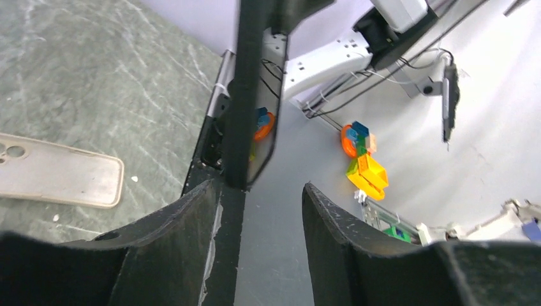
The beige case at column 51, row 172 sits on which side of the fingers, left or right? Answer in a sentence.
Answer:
Aligning the TCP with the beige case requires a shift to the left.
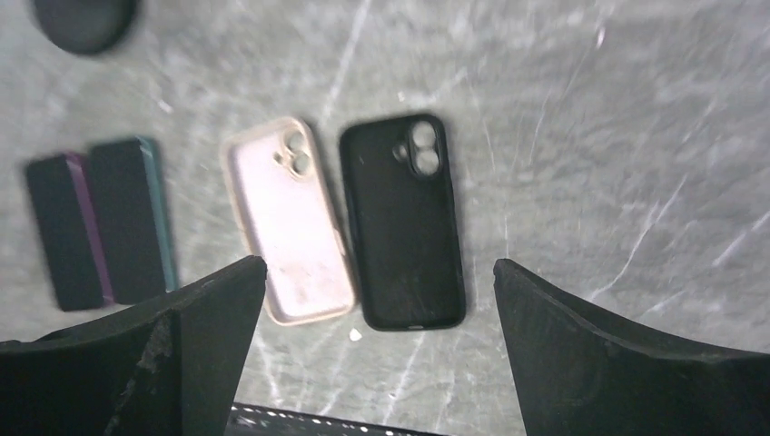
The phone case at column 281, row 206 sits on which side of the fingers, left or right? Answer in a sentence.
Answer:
Aligning the TCP with the phone case at column 281, row 206 requires a shift to the left.
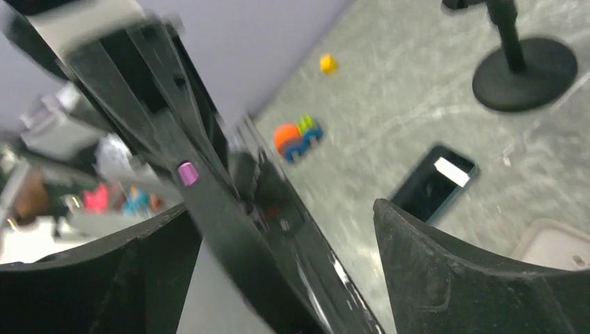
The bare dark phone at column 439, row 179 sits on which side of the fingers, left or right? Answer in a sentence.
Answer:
Aligning the TCP with the bare dark phone at column 439, row 179 requires a shift to the right.
